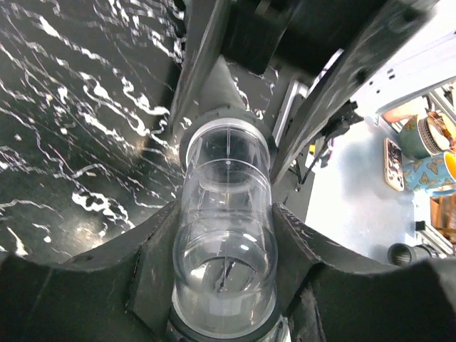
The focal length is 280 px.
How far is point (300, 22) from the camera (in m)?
0.17
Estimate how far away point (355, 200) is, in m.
0.65
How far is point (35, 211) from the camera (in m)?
0.31
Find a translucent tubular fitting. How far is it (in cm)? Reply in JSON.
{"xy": [225, 246], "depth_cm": 10.6}
